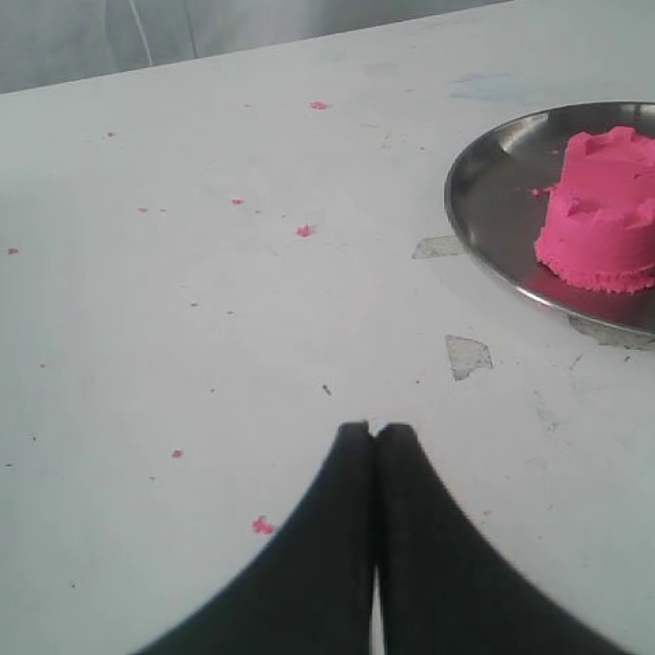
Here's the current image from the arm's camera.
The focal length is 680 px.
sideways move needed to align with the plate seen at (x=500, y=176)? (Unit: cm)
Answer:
Should be 9.0 centimetres to the right.
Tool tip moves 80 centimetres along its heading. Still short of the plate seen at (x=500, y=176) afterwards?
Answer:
nope
